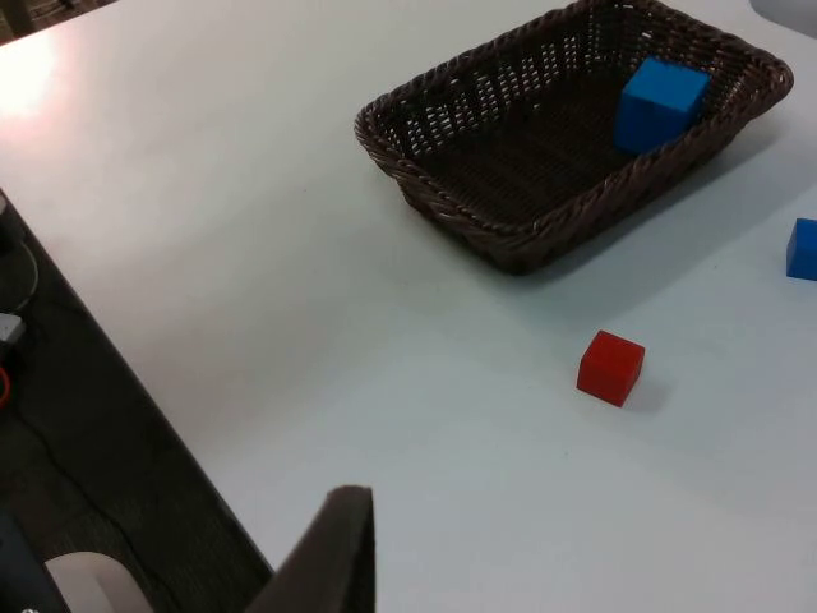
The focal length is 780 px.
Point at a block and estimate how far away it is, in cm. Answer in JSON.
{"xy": [659, 104], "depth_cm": 56.5}
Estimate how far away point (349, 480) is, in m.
0.444
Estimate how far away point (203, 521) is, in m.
1.343
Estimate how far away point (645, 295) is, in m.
0.523
